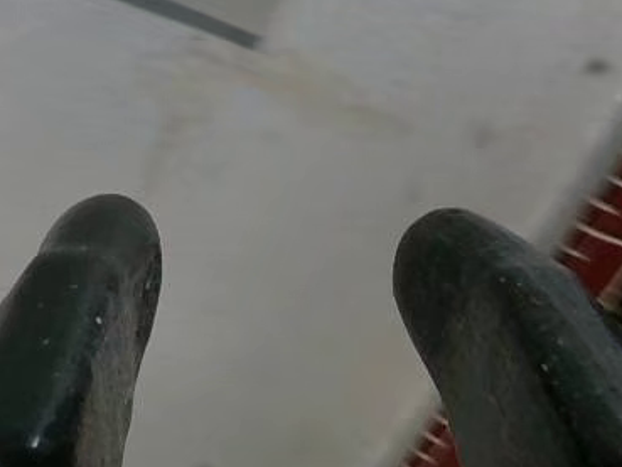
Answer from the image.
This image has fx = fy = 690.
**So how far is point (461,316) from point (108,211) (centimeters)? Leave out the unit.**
4.8

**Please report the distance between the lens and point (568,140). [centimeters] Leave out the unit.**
48.1

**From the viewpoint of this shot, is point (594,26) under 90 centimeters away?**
Yep

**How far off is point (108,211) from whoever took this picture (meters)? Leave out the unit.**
0.093

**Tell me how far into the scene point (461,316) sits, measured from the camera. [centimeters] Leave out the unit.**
8.8

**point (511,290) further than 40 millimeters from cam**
Yep

